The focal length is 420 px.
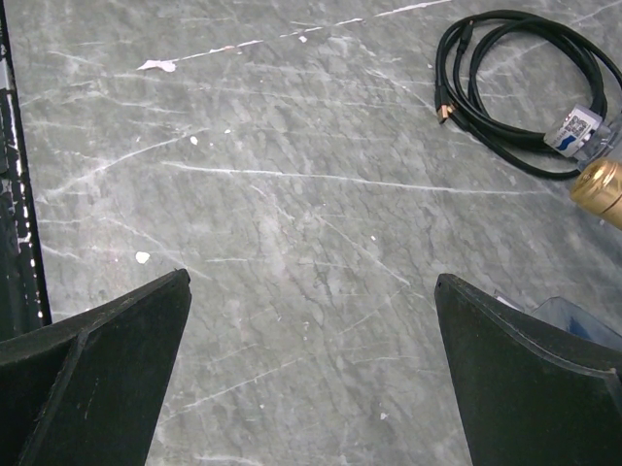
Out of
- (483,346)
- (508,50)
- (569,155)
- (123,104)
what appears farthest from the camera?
(508,50)

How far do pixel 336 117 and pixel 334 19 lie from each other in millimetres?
108

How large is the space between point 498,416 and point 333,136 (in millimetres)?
303

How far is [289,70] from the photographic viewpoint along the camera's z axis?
0.39 metres

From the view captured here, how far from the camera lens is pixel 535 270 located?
339 mm

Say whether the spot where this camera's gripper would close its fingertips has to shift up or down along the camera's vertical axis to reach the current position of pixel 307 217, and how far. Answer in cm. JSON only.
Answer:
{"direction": "up", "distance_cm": 3.0}

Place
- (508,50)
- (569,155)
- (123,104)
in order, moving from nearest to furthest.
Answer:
(569,155)
(123,104)
(508,50)

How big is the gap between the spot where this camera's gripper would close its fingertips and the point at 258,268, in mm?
188

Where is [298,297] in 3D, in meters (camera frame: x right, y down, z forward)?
(-0.009, 0.050, 0.327)

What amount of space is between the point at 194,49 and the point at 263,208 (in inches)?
6.64

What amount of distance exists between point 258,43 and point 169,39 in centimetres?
8.1

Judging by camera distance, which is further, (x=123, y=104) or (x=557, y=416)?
(x=123, y=104)

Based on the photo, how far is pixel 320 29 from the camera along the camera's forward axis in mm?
399

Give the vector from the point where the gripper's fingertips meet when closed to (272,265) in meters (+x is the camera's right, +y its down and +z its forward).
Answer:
(-0.030, 0.008, 0.184)

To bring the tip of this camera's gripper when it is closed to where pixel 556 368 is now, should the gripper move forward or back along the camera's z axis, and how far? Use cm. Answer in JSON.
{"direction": "back", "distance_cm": 8.0}

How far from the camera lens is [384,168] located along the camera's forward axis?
361 mm

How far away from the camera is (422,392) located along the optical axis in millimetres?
310

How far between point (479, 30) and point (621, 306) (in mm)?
284

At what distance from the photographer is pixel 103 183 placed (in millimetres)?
348

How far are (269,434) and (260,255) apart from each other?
0.13 meters

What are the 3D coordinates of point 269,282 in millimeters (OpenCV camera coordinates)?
(-32, 39, 329)

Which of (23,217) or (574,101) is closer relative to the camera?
(23,217)

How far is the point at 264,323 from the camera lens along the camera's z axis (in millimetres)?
320

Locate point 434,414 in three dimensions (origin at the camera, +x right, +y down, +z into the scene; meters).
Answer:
(0.091, 0.133, 0.306)

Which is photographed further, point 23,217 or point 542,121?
point 542,121

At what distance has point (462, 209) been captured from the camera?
35.2 cm

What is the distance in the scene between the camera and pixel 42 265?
327 millimetres
